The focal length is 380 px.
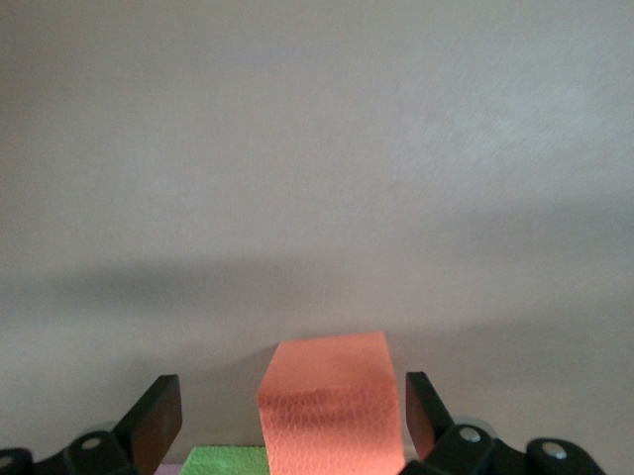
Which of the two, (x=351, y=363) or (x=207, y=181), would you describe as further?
(x=207, y=181)

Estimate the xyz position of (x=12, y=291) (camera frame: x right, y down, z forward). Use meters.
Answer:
(-0.188, 0.032, 0.233)

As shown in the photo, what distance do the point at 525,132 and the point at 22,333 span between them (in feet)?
1.048

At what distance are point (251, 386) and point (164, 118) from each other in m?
0.164

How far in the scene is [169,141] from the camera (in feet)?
0.716

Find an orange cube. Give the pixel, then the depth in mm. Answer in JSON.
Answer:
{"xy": [329, 405], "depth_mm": 158}

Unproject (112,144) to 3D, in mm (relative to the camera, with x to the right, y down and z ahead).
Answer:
(-120, -55, 221)

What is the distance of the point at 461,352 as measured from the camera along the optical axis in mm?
219

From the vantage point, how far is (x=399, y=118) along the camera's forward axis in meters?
0.210

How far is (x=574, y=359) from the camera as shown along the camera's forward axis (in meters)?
0.216

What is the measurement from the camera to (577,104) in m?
0.204

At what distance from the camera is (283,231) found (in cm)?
21.8

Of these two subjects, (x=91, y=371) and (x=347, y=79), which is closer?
(x=347, y=79)

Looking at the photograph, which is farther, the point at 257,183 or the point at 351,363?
the point at 257,183

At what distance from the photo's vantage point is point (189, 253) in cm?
22.3

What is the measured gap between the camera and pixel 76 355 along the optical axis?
0.234 metres

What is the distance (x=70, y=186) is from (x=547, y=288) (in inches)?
11.06

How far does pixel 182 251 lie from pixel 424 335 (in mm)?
148
